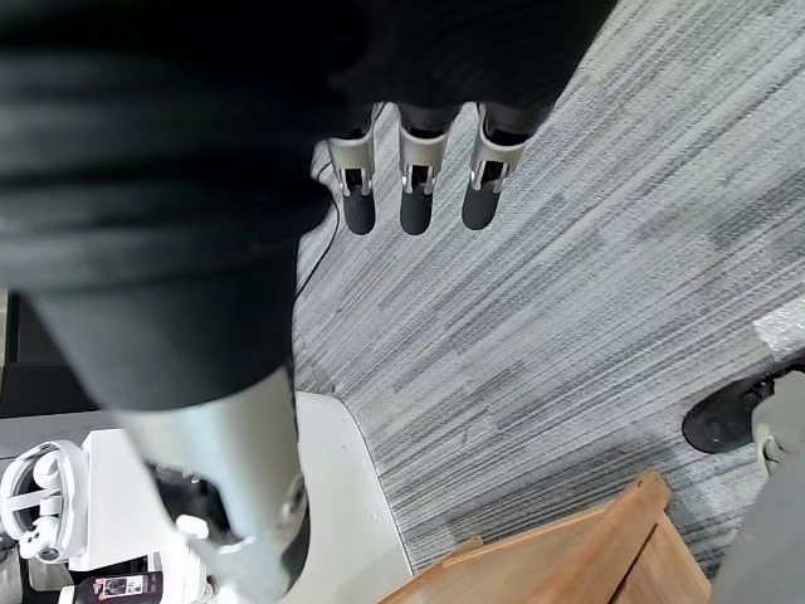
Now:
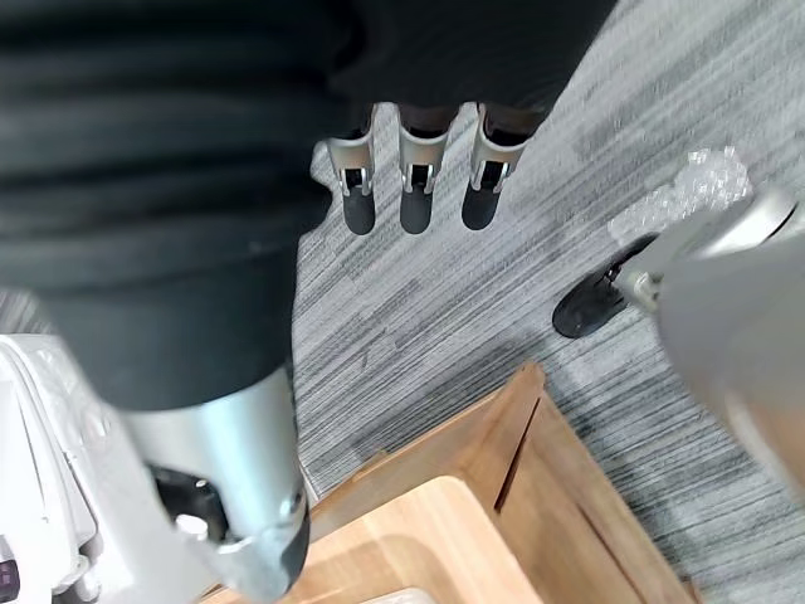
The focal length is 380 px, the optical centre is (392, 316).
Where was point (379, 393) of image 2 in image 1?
[478, 472]
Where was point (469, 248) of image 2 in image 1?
[582, 335]
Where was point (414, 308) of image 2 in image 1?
[518, 391]
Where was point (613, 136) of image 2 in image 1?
[759, 226]
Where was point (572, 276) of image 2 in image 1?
[708, 379]
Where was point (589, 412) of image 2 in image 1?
[726, 545]
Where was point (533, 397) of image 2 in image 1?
[650, 520]
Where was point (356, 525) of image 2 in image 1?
out of view
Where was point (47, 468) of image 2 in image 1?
hidden
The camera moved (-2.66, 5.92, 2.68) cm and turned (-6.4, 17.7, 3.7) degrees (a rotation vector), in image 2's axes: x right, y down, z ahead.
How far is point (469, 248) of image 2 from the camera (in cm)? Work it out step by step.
Match in image 1: (582, 335)
Lens distortion: small
Without the rotation = (582, 335) rotated by (6.4, -17.7, -3.7) degrees = (451, 285)
Shift in y = 285 - 248 = 37 px
Pixels from centre = 285 - 316 = -31 px
Depth = (focal length * move down - pixels from centre * move ahead) / shift = (380 * 5.92 - (-31) * 2.68) / 37 = (2249.6 - (-83.08)) / 37 = 2332.68 / 37 = 63.0 cm
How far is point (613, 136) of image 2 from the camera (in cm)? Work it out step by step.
Match in image 1: (759, 226)
Lens distortion: small
Without the rotation = (759, 226) rotated by (6.4, -17.7, -3.7) degrees = (581, 186)
Shift in y = 186 - 136 = 50 px
Pixels from centre = 186 - 316 = -130 px
Depth = (focal length * move down - pixels from centre * move ahead) / shift = (380 * 5.92 - (-130) * 2.68) / 50 = (2249.6 - (-348.4)) / 50 = 2598 / 50 = 52.0 cm
